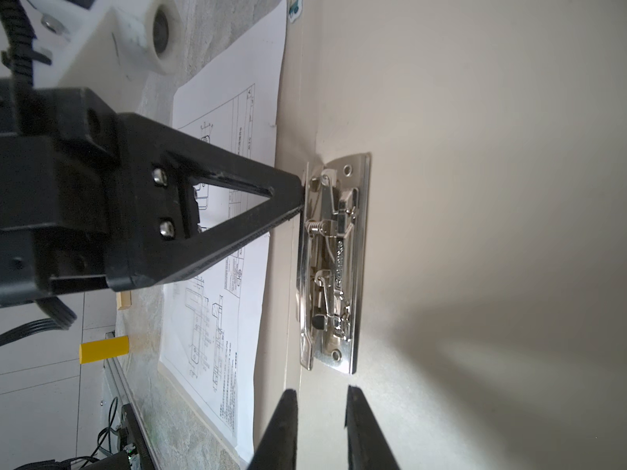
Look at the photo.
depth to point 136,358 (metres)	0.432
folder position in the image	528,203
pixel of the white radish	Not in the image.
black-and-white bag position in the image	Black-and-white bag not found.
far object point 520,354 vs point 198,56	point 198,56
